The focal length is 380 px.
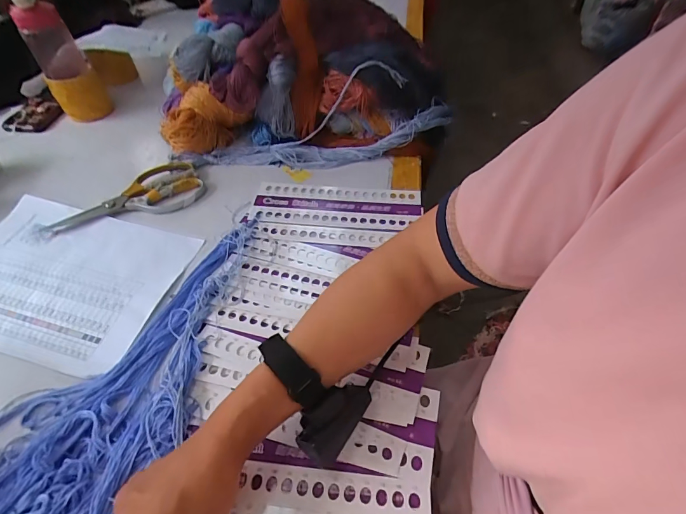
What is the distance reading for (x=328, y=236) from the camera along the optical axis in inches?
20.39

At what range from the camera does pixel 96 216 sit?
552 mm

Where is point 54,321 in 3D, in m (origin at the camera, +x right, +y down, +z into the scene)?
(-0.335, 0.075, 0.440)

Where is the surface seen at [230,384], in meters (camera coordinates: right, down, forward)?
(-0.113, 0.129, 0.383)

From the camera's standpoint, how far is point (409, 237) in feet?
1.113

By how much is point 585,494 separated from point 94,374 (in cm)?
42.9

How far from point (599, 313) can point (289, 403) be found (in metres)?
0.225

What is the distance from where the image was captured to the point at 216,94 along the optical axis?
58.2cm

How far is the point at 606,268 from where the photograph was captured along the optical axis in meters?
0.188

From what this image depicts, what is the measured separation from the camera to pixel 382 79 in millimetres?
622

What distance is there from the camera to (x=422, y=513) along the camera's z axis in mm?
308

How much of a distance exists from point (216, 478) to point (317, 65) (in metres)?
0.603

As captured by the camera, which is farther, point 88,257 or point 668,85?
point 88,257

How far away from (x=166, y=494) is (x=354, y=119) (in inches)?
22.61

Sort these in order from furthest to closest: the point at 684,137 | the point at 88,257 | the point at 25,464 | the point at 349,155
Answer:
the point at 349,155 > the point at 88,257 > the point at 25,464 > the point at 684,137

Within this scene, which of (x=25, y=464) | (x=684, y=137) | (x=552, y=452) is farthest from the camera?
(x=25, y=464)

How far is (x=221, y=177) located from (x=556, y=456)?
0.556 meters

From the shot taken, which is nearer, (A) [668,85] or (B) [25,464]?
(A) [668,85]

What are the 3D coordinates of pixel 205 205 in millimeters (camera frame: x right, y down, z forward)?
(-204, -76, 562)

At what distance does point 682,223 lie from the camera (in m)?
0.160

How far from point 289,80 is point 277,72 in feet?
0.068

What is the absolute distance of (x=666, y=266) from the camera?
16.3cm

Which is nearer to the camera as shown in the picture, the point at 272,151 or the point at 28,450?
the point at 28,450
